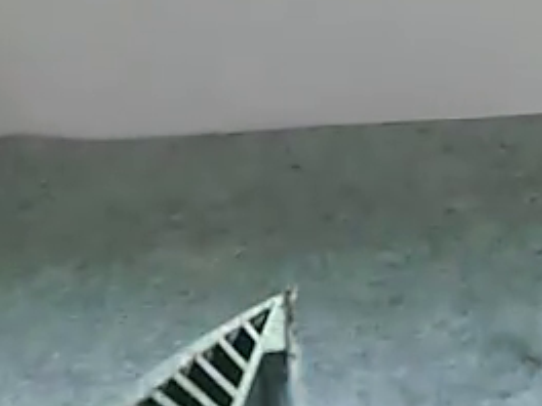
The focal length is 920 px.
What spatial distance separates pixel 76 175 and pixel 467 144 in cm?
24.4

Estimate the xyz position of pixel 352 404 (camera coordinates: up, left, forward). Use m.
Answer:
(-0.080, -0.032, 0.369)

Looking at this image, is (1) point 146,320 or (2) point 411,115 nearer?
(1) point 146,320

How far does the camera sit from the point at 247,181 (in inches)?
20.69

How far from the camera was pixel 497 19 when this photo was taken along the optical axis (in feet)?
1.575

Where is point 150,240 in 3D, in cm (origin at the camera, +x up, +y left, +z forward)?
(-2.0, 6.5, 50.4)

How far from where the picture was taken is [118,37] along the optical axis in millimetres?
567

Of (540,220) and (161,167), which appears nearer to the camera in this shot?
(540,220)

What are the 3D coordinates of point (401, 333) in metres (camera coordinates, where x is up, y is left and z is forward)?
(-0.055, -0.055, 0.393)

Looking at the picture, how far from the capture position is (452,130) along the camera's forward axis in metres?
0.511

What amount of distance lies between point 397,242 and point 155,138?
21.4 centimetres

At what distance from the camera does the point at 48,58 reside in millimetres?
596

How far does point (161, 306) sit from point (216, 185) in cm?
10.0

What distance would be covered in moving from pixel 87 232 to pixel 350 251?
0.529 feet

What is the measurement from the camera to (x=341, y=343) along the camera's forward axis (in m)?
0.399

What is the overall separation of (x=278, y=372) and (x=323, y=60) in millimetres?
419

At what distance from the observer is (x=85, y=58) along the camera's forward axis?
58.6 cm

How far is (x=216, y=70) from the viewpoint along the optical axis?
0.558m

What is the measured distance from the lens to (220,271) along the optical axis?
0.466m

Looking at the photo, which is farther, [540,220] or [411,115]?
[411,115]

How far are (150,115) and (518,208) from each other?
0.257 metres

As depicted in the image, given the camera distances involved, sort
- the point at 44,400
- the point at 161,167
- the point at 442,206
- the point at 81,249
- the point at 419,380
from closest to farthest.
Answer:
the point at 419,380 → the point at 44,400 → the point at 442,206 → the point at 81,249 → the point at 161,167

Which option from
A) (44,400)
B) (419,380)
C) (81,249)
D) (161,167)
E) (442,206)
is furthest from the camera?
(161,167)
